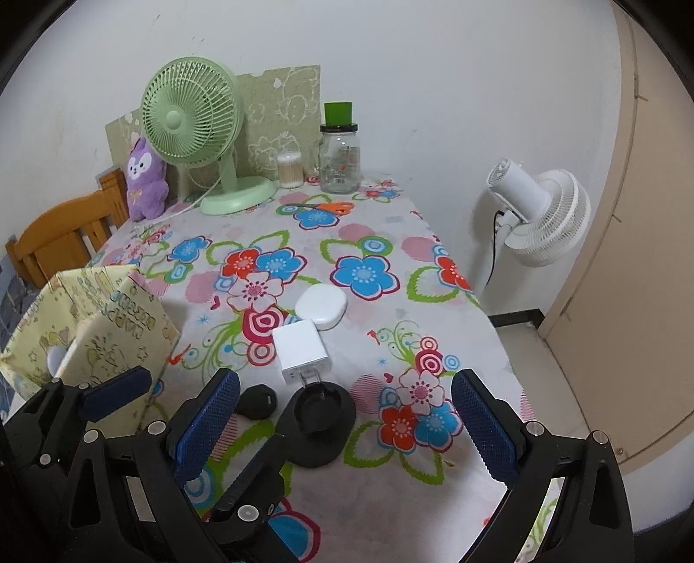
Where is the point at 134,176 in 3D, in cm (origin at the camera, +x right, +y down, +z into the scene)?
(-49.3, -28.4, 43.2)

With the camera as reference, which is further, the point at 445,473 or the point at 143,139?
the point at 143,139

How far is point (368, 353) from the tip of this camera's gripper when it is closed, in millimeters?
108

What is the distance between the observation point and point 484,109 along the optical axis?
491 mm

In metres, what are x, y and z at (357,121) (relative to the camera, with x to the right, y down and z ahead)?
(0.030, -0.407, 0.524)

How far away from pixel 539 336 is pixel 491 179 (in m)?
0.983

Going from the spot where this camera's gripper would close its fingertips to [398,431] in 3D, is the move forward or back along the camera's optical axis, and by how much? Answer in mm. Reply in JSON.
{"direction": "forward", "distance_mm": 51}

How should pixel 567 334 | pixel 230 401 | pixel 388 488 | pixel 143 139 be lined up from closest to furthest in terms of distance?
pixel 230 401, pixel 388 488, pixel 143 139, pixel 567 334

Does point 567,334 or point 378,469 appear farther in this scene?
point 567,334

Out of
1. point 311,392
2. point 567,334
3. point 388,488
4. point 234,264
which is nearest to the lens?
point 388,488

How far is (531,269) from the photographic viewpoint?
896mm

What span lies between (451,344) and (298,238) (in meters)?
0.256

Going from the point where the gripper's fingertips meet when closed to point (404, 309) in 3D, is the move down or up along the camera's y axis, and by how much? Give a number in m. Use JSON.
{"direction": "up", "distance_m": 0.023}

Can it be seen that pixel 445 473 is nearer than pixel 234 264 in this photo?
Yes

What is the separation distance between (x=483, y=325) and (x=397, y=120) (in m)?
0.525

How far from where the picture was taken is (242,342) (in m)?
0.243

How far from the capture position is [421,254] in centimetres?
34.6

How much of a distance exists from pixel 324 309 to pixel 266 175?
1.614 feet

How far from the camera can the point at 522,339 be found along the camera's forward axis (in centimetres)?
109.2

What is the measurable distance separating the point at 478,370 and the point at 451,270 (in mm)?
147

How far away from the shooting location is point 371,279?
31.0cm

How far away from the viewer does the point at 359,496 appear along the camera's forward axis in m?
0.145

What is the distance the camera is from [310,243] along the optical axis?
1.206ft

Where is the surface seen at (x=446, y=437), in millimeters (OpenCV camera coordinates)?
(77, 107, 173)

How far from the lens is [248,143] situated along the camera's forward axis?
1.738 ft

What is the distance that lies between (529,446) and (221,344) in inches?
10.13

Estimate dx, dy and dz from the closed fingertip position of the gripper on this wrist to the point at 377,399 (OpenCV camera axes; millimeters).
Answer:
(25, 46, 72)
